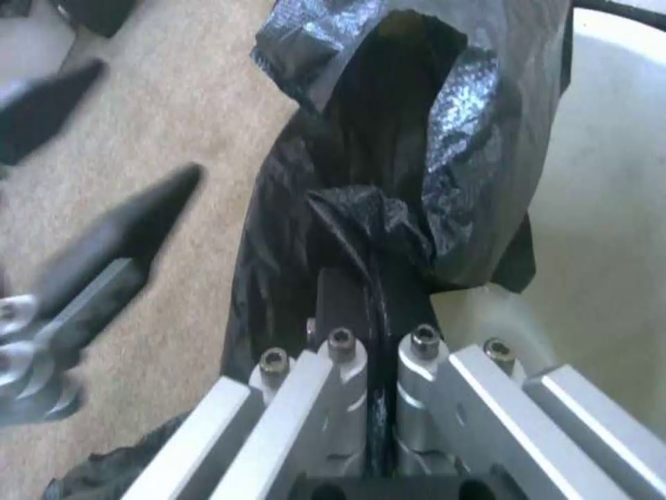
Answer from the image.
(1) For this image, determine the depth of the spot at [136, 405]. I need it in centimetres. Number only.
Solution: 52.5
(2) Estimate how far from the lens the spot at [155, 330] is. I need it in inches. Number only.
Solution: 21.9
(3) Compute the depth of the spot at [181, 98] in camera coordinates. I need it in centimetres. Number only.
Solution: 70.5
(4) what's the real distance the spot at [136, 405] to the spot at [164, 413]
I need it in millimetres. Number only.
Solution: 57
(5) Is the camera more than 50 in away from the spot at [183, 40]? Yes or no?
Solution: no
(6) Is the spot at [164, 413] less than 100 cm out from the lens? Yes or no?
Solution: yes
